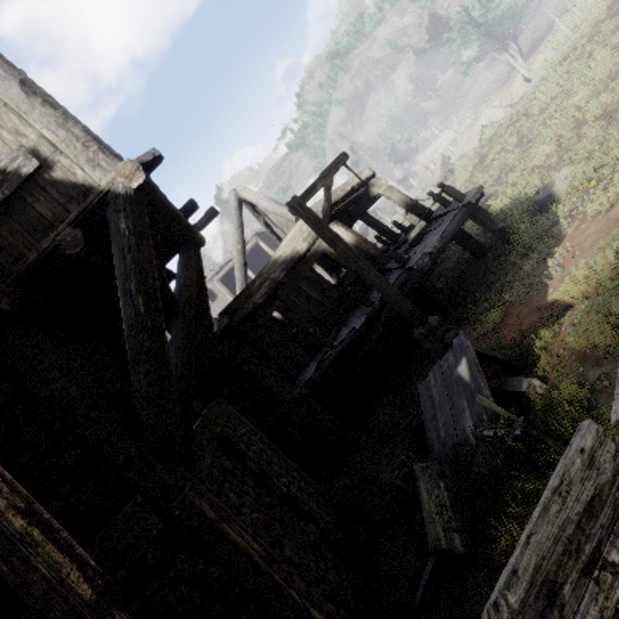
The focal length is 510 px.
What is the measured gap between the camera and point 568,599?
262 cm

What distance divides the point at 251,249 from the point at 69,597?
1412 inches

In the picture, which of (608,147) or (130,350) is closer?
(130,350)

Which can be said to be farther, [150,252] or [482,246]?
[482,246]

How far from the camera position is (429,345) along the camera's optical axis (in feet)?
33.3

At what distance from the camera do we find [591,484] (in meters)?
2.90

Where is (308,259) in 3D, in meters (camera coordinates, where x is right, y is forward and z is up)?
(-0.12, 16.05, 1.63)

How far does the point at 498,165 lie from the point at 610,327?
16.9m

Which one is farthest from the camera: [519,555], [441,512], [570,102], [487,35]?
[487,35]

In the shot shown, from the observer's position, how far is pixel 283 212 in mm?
16803

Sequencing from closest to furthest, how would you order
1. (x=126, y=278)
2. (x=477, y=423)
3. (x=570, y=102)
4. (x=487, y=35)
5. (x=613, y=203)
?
(x=126, y=278), (x=477, y=423), (x=613, y=203), (x=570, y=102), (x=487, y=35)

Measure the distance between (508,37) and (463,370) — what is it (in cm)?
6029

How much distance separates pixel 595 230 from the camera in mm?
10017

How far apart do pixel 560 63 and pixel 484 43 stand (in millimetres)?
39585

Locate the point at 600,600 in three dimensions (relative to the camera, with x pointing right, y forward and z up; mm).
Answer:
(1329, 2627, -1345)

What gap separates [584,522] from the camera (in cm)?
280

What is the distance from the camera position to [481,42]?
190 feet

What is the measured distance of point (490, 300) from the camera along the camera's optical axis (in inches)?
473

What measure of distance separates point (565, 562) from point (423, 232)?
14293 mm

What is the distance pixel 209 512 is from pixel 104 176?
12.5 feet

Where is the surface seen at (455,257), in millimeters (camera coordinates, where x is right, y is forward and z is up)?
(5206, 19488, 1977)

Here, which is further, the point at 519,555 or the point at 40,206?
the point at 40,206

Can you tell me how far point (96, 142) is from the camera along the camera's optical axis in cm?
543
